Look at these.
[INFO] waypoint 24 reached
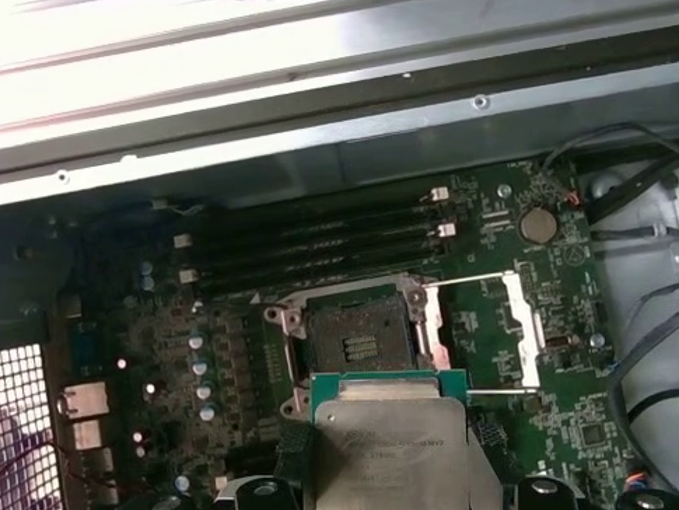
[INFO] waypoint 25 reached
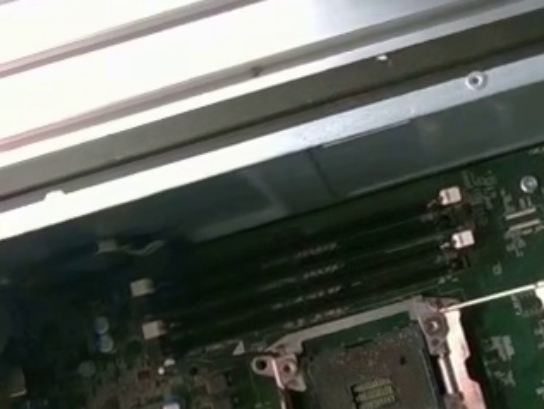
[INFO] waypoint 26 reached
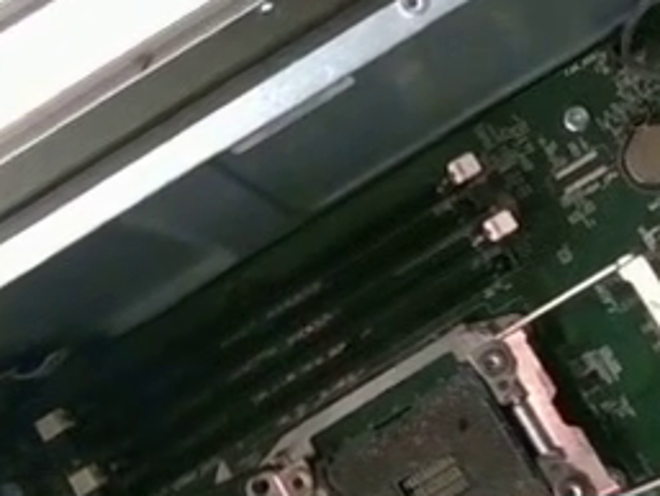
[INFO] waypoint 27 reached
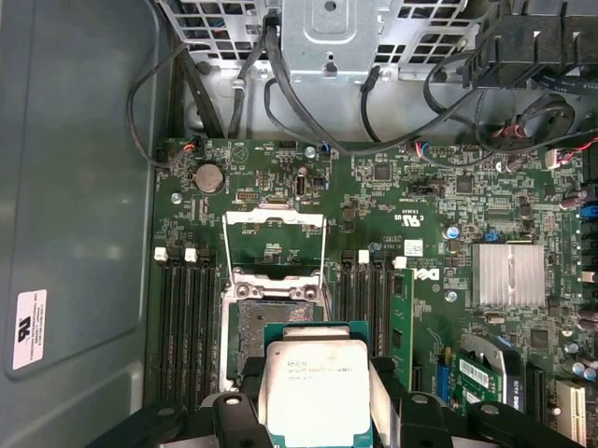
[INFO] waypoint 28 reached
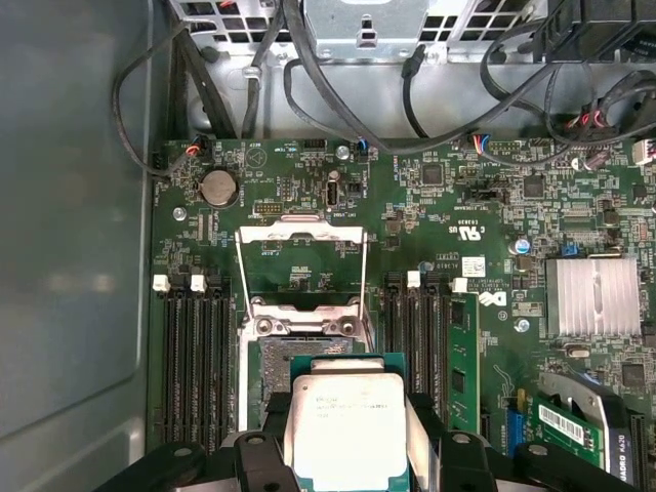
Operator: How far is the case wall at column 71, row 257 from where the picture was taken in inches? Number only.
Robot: 7
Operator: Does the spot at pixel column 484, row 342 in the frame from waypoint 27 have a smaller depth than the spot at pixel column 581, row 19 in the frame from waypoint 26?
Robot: yes
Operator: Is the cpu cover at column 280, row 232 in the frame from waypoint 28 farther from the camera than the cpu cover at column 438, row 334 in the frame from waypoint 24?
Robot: no
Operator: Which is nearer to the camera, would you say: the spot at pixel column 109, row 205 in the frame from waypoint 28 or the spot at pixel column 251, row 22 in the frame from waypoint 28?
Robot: spot at pixel column 109, row 205 in the frame from waypoint 28
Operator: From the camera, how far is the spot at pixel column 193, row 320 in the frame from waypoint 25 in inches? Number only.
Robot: 13
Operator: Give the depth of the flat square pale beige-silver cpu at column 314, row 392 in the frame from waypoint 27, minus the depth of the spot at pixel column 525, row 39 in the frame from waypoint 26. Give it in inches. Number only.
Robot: -5
